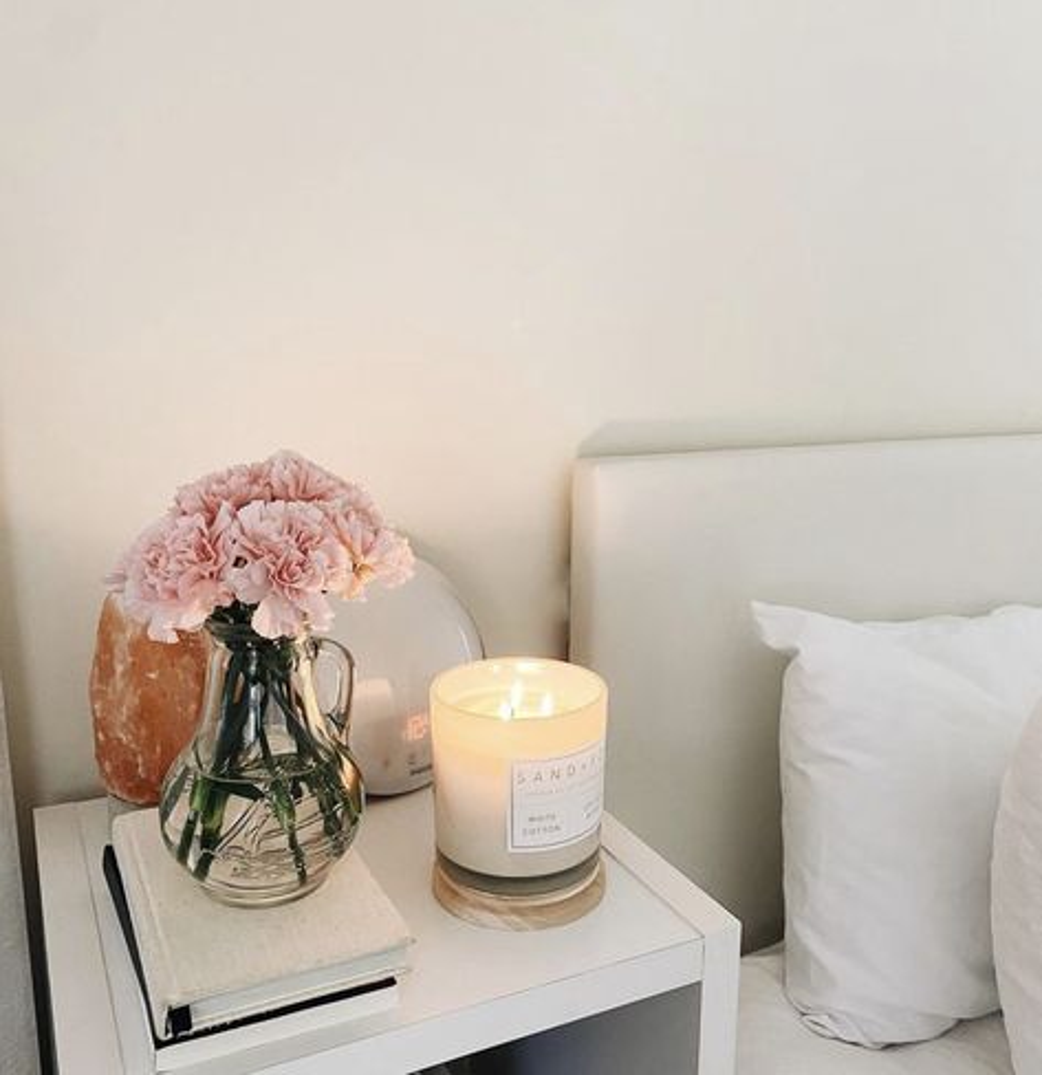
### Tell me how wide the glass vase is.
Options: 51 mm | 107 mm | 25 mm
107 mm

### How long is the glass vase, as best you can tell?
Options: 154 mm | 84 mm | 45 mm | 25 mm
154 mm

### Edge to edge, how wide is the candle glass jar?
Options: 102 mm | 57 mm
102 mm

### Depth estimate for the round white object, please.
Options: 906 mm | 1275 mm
1275 mm

